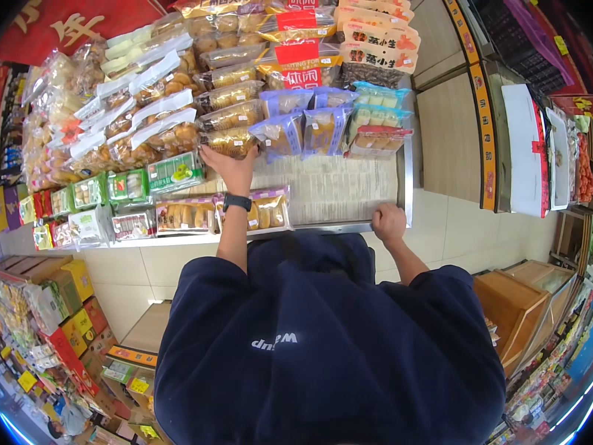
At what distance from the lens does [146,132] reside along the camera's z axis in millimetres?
417

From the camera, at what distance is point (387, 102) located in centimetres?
49.1

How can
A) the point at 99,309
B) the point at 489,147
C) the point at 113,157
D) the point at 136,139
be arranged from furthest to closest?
the point at 99,309 > the point at 489,147 > the point at 113,157 > the point at 136,139

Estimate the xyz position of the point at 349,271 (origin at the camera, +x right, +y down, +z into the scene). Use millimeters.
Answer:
(103, 95, 424)

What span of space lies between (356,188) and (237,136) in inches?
14.34

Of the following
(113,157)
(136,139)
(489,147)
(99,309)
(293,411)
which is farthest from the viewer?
(99,309)

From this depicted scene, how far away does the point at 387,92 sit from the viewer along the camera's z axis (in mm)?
478

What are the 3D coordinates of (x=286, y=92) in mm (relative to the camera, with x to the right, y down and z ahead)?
(-21, -282, 436)

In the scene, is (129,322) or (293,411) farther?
(129,322)

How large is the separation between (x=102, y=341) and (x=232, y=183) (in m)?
2.191

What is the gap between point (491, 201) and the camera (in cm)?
72.5

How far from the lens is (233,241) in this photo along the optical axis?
1.478ft

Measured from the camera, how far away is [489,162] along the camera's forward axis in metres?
0.703

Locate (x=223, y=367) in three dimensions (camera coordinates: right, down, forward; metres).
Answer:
(-0.078, 0.156, 0.199)

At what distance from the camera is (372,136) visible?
1.662 feet

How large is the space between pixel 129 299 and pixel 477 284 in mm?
2973

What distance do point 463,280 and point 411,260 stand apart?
0.161 meters

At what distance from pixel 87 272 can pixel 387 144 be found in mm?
2436

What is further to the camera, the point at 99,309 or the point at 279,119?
the point at 99,309

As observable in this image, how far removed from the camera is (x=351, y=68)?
44.1cm

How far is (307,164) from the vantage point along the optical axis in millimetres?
631

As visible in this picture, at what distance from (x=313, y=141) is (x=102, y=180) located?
2.128ft

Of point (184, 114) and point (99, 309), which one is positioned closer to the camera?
point (184, 114)
